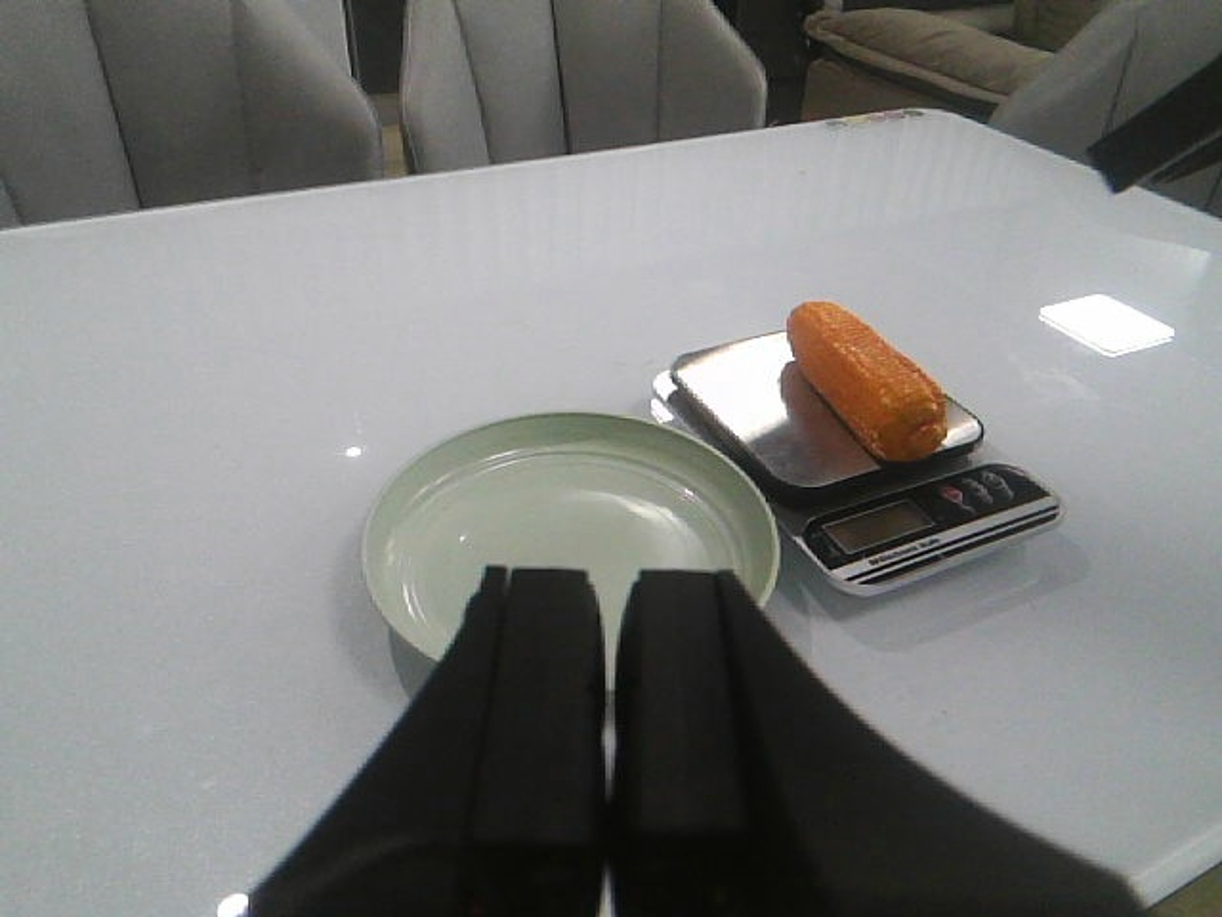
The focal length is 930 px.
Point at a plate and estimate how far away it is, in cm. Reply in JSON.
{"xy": [613, 497], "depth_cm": 50.4}
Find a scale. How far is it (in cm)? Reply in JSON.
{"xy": [881, 526], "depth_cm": 46.6}
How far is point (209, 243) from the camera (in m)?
0.769
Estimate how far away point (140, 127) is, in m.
1.038
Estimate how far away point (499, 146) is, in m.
1.203
